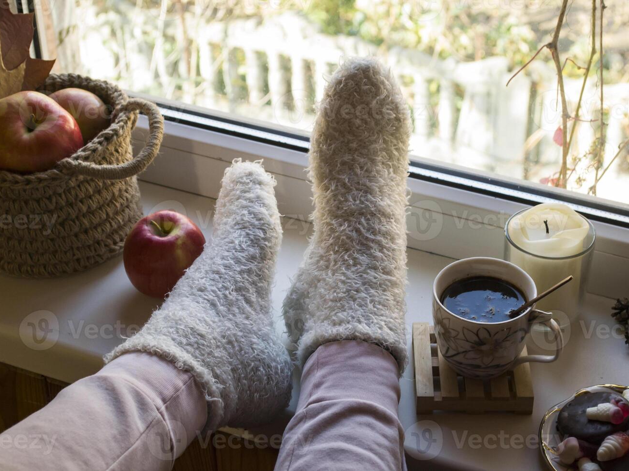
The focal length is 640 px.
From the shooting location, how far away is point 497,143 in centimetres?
77

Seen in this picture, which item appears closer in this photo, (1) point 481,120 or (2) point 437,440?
(2) point 437,440

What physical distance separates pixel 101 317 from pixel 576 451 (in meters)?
0.50

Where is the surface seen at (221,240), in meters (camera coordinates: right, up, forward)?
(-0.10, 0.00, 0.67)

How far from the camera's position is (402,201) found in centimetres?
69

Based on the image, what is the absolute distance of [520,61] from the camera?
0.70m

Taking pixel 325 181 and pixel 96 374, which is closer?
pixel 96 374

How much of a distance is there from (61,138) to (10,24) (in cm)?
19

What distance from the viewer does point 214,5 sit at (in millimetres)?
833

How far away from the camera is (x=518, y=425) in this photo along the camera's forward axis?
0.60 m

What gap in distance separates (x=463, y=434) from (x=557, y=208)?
245 millimetres

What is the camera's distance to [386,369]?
53cm

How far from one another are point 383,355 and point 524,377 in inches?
5.9

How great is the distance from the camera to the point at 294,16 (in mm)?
784

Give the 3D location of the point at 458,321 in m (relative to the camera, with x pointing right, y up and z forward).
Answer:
(0.12, -0.07, 0.53)

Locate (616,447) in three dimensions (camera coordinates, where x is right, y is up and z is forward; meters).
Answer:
(0.25, -0.18, 0.53)

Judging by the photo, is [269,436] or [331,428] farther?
[269,436]

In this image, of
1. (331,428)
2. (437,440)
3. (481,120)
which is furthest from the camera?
(481,120)

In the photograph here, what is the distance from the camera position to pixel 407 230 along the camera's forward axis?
0.79 m

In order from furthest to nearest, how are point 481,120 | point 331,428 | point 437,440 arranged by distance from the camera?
point 481,120, point 437,440, point 331,428

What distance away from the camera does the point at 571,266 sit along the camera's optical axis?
2.03 ft

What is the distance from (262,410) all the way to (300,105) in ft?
1.38

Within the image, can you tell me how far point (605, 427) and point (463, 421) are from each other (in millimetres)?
124
